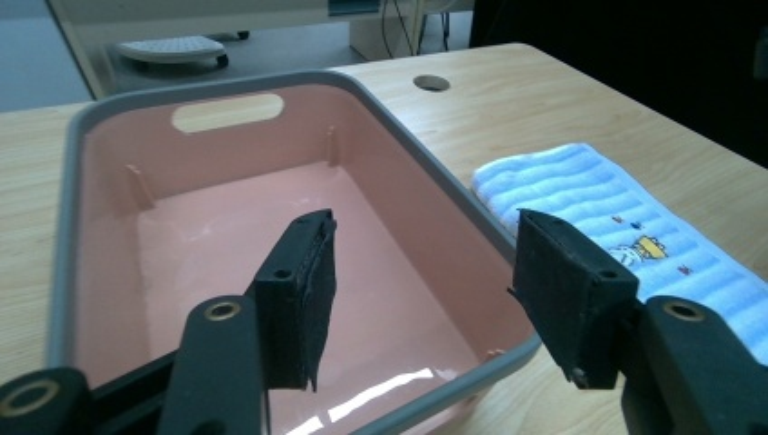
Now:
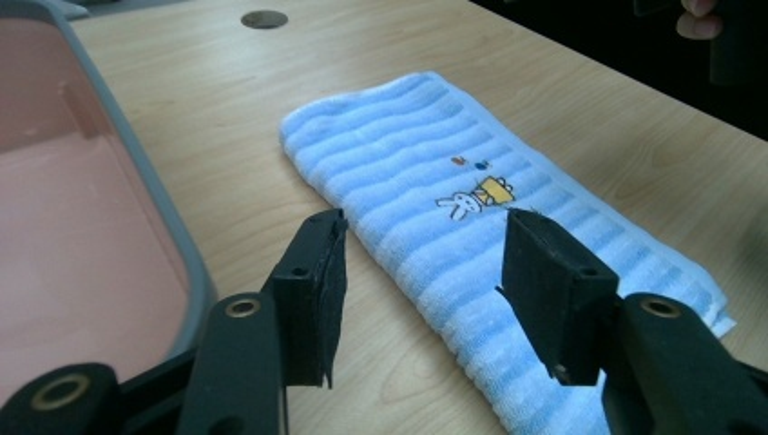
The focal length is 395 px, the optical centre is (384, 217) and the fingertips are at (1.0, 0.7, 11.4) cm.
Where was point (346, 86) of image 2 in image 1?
[509, 146]
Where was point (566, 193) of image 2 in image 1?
[712, 256]
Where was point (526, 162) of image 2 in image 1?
[673, 227]
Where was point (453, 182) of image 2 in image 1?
[617, 236]
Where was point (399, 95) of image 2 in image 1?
[560, 160]
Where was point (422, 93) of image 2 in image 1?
[580, 160]
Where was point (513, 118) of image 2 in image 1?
[653, 189]
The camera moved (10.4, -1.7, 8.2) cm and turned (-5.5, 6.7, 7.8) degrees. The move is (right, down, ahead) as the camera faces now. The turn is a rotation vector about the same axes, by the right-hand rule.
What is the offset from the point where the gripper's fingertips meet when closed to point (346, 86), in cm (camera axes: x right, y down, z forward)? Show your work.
Match in image 1: (509, 146)
Lens distortion: small
With the camera's turn undone = (509, 146) rotated by (5.5, -6.7, -7.8) degrees = (449, 95)
Disparity in x = 449 - 346 = 103 px
Pixels from centre = 449 - 384 = 65 px
Depth = (focal length · move right - pixels from centre · move ahead) / disparity = (395 · 10.4 - 65 · 8.2) / 103 = (4108 - 533) / 103 = 3575 / 103 = 34.7 cm
Right of the camera ≈ -3.3 cm
Down from the camera ≈ -11.7 cm
From the fingertips = (right, down, depth) - fingertips = (-3.3, -11.7, 34.7) - (1.0, 0.7, 11.4) = (-4.3, -12.4, 23.3) cm
Would closing now pinch that exact spot? no
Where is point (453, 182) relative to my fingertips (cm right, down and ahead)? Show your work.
Match in image 1: (617, 236)
Lens distortion: small
With the camera's turn undone = (617, 236) rotated by (5.5, -6.7, -7.8) degrees = (557, 171)
Disparity in x = 557 - 453 = 104 px
Pixels from centre = 557 - 384 = 173 px
Depth = (focal length · move right - pixels from centre · move ahead) / disparity = (395 · 10.4 - 173 · 8.2) / 104 = (4108 - 1418.6) / 104 = 2689.4 / 104 = 25.9 cm
Right of the camera = (x - centre x) · depth / focal length = (453 - 384) · 25.9 / 395 = 4.5 cm
Down from the camera = (y - centre y) · depth / focal length = (182 - 217) · 25.9 / 395 = -2.3 cm
From the fingertips = (right, down, depth) - fingertips = (4.5, -2.3, 25.9) - (1.0, 0.7, 11.4) = (3.5, -3.0, 14.5) cm
Would closing now pinch that exact spot? no
